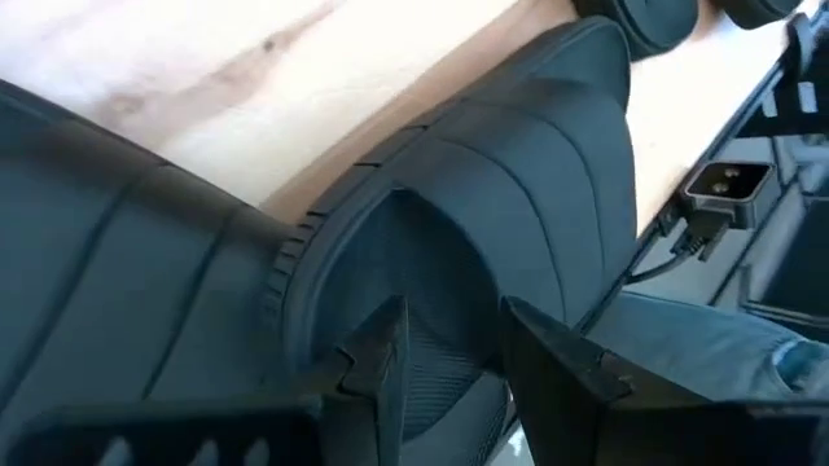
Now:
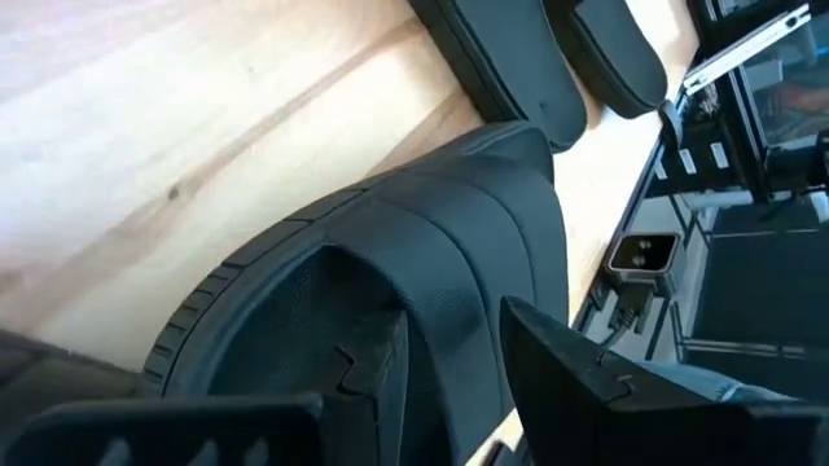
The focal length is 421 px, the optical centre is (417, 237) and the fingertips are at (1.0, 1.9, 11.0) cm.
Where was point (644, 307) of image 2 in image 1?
[715, 236]
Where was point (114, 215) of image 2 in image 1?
[218, 58]
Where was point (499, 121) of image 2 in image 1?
[591, 14]
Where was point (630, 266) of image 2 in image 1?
[709, 192]
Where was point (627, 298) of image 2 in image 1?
[698, 225]
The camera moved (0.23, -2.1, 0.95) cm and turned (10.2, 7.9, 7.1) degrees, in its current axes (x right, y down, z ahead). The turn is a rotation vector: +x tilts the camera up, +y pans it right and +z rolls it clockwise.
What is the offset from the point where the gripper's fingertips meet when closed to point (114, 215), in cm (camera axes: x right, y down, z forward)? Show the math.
In image 1: (218, 58)
Lens distortion: small
With the camera's turn undone = (218, 58) rotated by (-10.2, -7.9, -7.1) degrees = (138, 160)
Disparity in y = 160 - 215 = -55 px
Pixels from centre = 160 - 237 = -77 px
Depth = (focal length * move down - pixels from centre * move ahead) / disparity = (421 * (-2.1) - (-77) * 0.95) / (-55) = (-884.1 - (-73.15)) / (-55) = -810.95 / (-55) = 14.7 cm
Right of the camera = (x - centre x) * depth / focal length = (114 - 417) * 14.7 / 421 = -10.6 cm
Down from the camera = (y - centre y) * depth / focal length = (215 - 237) * 14.7 / 421 = -0.8 cm
Offset = (right, down, depth) - fingertips = (-10.6, -0.8, 14.7) - (1.0, 1.9, 11.0) = (-11.6, -2.7, 3.7) cm
If I closed now, would that point be between the fingertips? no
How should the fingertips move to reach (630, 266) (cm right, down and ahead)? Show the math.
In image 1: (709, 192)
Lens distortion: small
With the camera's turn undone = (709, 192) rotated by (-10.2, -7.9, -7.1) degrees = (625, 238)
Disparity in y = 238 - 266 = -28 px
Pixels from centre = 238 - 237 = 1 px
Depth = (focal length * move down - pixels from centre * move ahead) / disparity = (421 * (-2.1) - 1 * 0.95) / (-28) = (-884.1 - 0.95) / (-28) = -885.05 / (-28) = 31.6 cm
Right of the camera = (x - centre x) * depth / focal length = (630 - 417) * 31.6 / 421 = 16.0 cm
Down from the camera = (y - centre y) * depth / focal length = (266 - 237) * 31.6 / 421 = 2.2 cm
Offset = (right, down, depth) - fingertips = (16.0, 2.2, 31.6) - (1.0, 1.9, 11.0) = (15.0, 0.3, 20.6) cm
If I closed now, would that point be between the fingertips? no
